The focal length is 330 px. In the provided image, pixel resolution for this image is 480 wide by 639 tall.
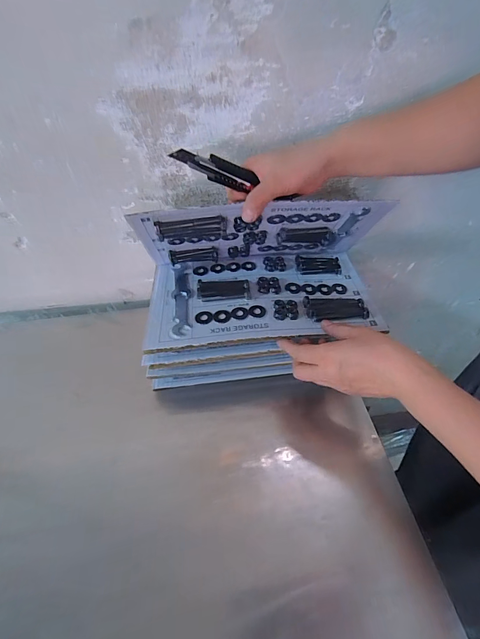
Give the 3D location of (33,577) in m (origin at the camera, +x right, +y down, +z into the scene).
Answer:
(-0.208, 0.257, 0.386)

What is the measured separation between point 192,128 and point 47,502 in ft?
1.60

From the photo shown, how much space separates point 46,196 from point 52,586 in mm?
450

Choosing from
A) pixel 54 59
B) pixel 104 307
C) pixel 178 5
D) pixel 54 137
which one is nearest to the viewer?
pixel 178 5

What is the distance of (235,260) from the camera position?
54.7cm

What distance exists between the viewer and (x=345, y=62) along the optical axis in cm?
36.0

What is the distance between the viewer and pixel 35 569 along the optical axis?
0.39 metres

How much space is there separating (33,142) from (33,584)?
486 mm

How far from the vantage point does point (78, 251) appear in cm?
53.2

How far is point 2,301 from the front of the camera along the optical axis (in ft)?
1.92

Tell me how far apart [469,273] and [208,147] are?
60.6 cm

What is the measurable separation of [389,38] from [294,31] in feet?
0.39

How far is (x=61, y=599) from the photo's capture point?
373 millimetres

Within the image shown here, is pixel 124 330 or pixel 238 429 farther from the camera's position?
pixel 124 330

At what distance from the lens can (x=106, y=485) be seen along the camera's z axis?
444 mm

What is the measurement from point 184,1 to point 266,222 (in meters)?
0.25

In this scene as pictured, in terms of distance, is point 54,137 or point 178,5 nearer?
point 178,5

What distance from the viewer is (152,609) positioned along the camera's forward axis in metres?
0.37

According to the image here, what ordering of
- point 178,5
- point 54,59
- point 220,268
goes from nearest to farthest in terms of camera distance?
point 178,5
point 54,59
point 220,268

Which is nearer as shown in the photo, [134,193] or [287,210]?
[287,210]

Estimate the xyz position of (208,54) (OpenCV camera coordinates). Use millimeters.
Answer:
(-36, -302, 342)

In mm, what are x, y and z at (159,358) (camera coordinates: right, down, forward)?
(-103, 46, 446)

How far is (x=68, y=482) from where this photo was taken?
0.45 meters
